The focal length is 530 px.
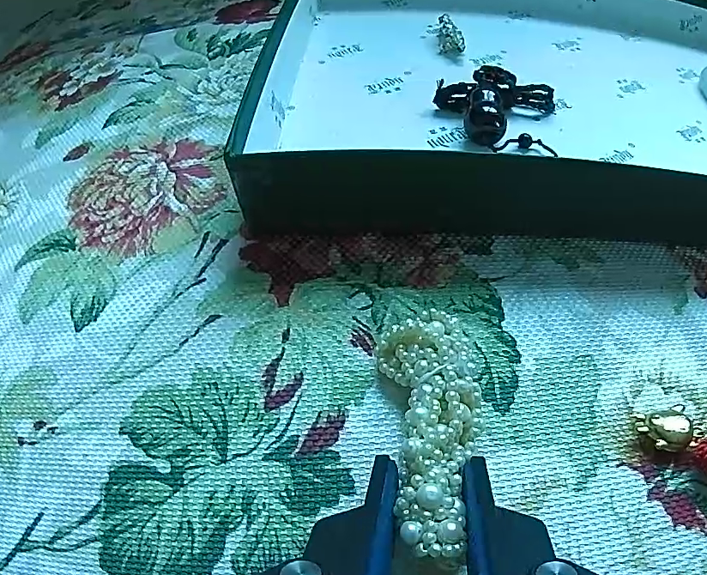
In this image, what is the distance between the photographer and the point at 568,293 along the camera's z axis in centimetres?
15.9

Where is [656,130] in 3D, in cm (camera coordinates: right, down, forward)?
(14.0, -7.9, 21.4)

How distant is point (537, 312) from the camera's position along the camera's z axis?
156 millimetres

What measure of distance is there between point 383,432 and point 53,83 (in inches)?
11.87

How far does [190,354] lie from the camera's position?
0.153 meters

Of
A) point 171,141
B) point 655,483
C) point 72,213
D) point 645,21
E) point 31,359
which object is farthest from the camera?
point 645,21

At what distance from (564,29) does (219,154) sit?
21.8cm

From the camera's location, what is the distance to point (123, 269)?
176 millimetres

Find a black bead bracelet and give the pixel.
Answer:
[492, 104]

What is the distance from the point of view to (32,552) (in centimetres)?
11.7

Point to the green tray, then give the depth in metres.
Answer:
(569, 202), 0.158 metres

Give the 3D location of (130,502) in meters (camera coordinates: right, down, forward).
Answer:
(-0.062, 0.056, 0.126)

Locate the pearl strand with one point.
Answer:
(436, 430)

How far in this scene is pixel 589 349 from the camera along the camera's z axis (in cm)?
14.6

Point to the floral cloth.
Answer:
(87, 443)

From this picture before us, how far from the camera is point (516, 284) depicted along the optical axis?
16.2 centimetres

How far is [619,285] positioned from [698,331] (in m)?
0.032

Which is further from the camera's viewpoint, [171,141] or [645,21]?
[645,21]

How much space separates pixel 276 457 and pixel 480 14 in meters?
0.281

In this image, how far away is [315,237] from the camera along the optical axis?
178mm

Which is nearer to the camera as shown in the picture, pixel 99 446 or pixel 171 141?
pixel 99 446
